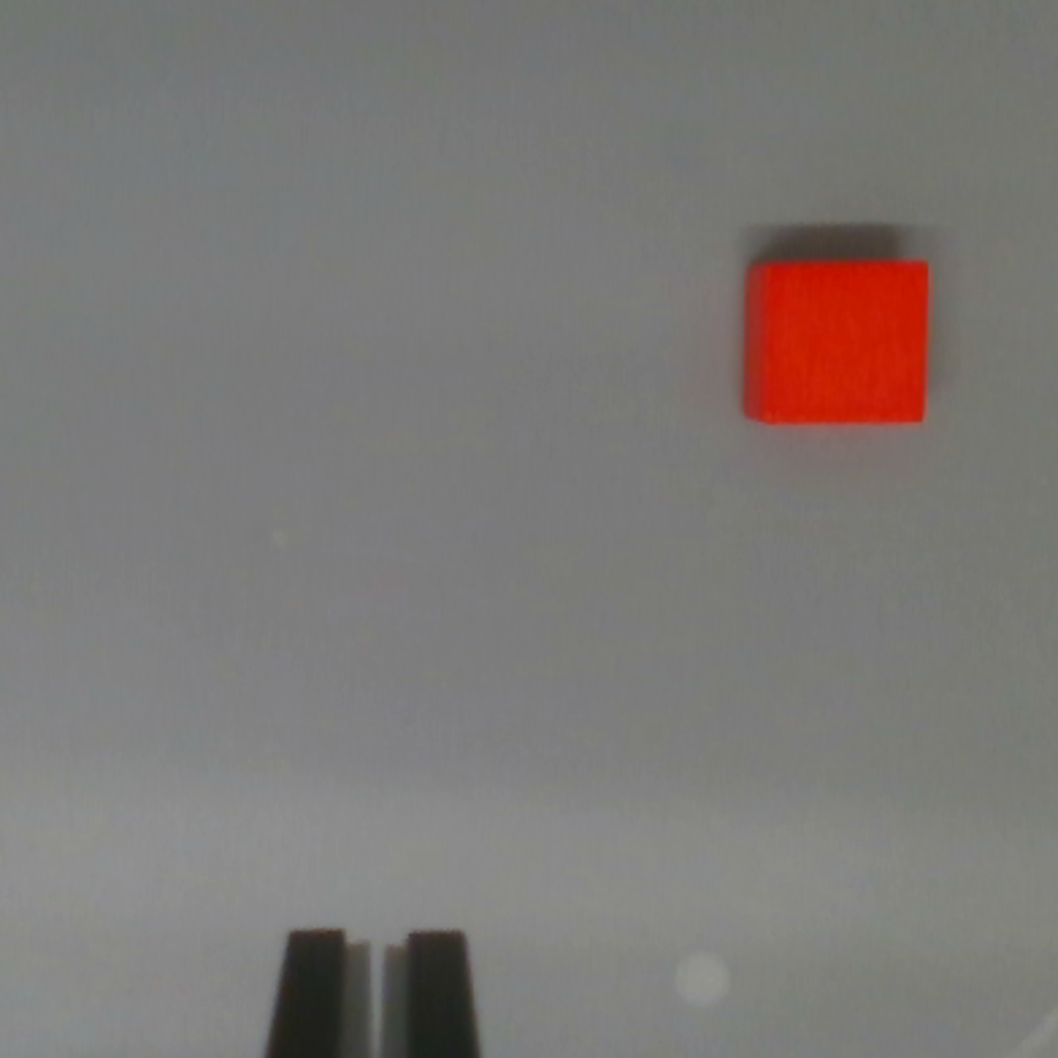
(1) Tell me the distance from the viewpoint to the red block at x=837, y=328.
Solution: about 45 cm
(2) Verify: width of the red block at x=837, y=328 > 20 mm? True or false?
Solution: true
